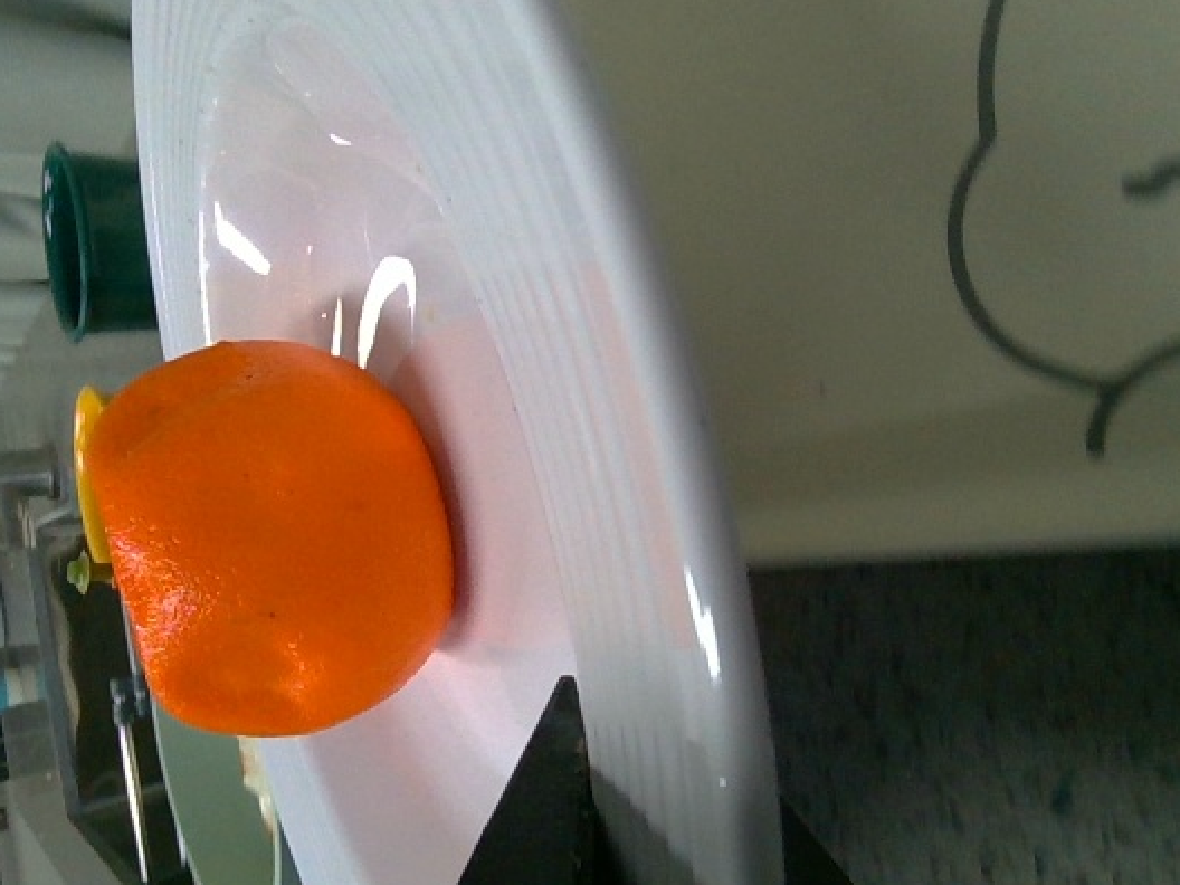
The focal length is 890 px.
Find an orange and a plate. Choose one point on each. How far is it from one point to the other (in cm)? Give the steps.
Orange: pixel (262, 477), depth ≈ 14.8 cm
Plate: pixel (381, 175), depth ≈ 15.4 cm
Difference across the image ≈ 5.6 cm
Depth difference = 15.4 - 14.8 = 0.6 cm
Distance = √(difference across the image² + depth difference²) = √(5.6² + 0.6²) = 5.6 cm
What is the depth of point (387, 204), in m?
0.16
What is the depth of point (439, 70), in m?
0.07
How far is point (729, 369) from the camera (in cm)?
16.1
